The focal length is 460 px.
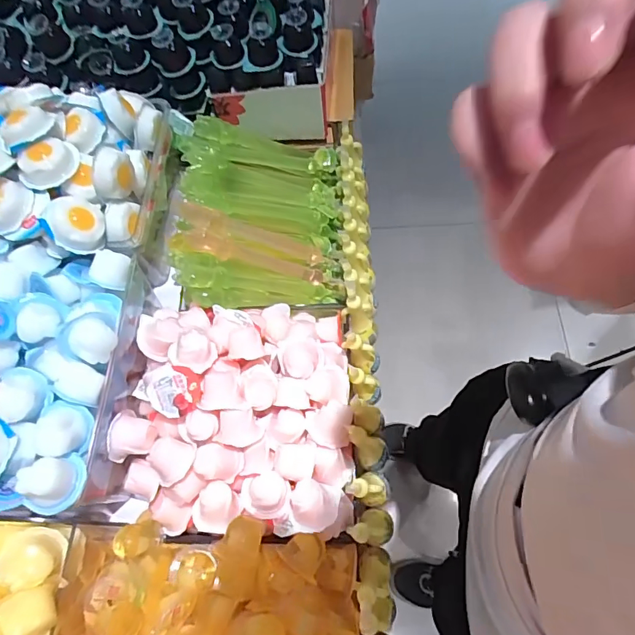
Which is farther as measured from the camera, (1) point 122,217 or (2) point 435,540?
(2) point 435,540

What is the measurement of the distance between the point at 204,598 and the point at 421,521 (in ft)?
3.497

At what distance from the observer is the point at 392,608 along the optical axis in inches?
20.81

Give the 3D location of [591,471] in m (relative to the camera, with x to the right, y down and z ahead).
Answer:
(0.191, 0.108, 0.322)

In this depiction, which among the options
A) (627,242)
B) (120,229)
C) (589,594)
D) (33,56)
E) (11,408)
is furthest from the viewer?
(33,56)

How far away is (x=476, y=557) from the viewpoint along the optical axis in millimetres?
510

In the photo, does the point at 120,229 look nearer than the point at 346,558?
No

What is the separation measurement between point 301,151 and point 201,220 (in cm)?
24.6

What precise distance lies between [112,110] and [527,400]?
2.055 feet

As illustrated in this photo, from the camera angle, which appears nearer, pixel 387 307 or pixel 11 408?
pixel 11 408

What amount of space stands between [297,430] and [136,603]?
24.9 centimetres

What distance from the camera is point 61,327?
1.638 feet

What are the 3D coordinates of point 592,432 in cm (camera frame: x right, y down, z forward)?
(20.4, 8.5, 34.1)

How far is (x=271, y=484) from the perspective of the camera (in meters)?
0.524

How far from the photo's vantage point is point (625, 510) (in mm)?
284

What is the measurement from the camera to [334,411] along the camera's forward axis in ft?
1.838

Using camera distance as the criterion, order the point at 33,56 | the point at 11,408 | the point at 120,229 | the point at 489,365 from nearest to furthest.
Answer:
the point at 11,408, the point at 120,229, the point at 33,56, the point at 489,365

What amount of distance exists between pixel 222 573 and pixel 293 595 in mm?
82

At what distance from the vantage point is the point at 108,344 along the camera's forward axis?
1.647ft

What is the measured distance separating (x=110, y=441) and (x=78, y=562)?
123mm

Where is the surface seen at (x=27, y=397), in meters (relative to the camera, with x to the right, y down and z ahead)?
(-0.292, 0.081, 0.465)

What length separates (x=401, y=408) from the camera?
1.549m

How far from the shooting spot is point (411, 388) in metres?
1.573
